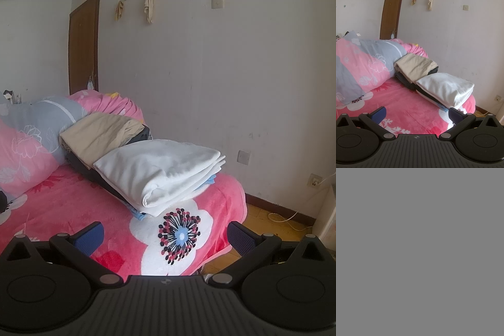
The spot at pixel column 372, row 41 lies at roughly 59.0 cm from the camera.
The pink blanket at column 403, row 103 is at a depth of 46.8 cm.
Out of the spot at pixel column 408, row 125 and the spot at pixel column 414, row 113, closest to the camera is the spot at pixel column 408, row 125.
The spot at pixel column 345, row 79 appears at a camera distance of 33.1 cm.
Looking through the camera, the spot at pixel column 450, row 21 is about 112.9 cm away.
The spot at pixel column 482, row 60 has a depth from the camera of 104.8 cm.
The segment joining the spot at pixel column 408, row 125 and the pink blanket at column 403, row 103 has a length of 14.1 cm.
